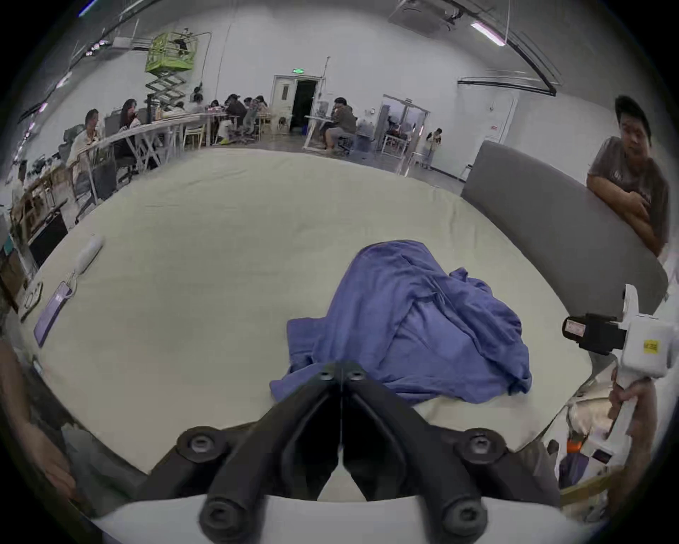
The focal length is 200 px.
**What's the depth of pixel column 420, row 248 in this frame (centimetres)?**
46.6

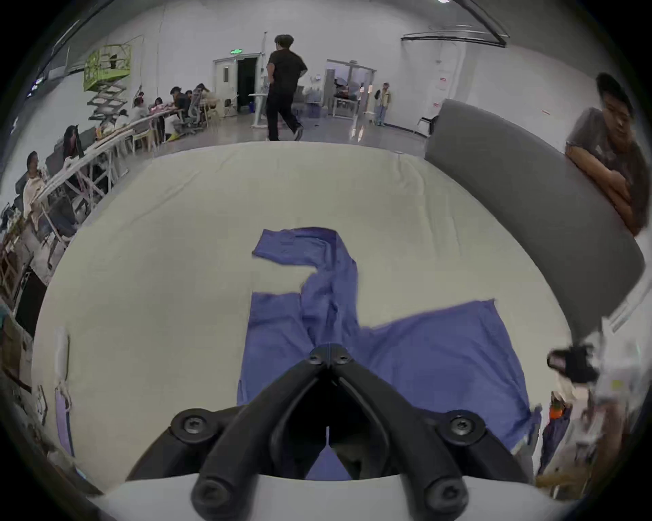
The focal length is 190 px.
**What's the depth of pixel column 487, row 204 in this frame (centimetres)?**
76.6

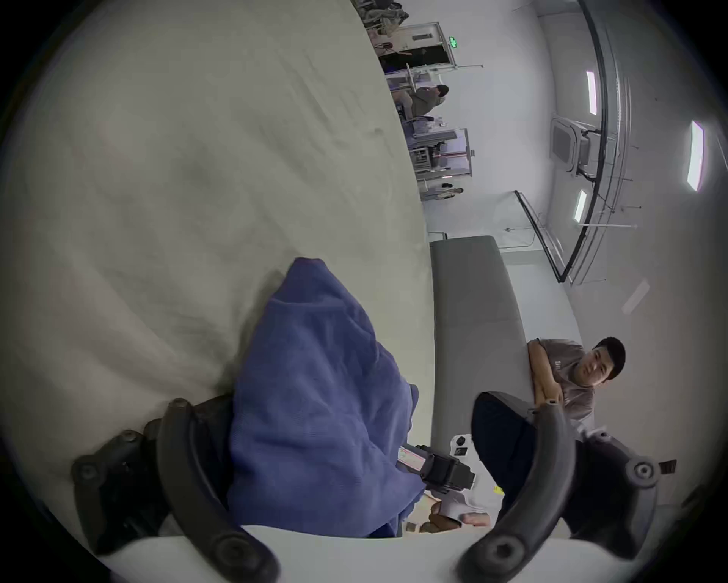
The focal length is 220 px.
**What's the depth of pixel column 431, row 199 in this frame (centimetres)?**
675.6

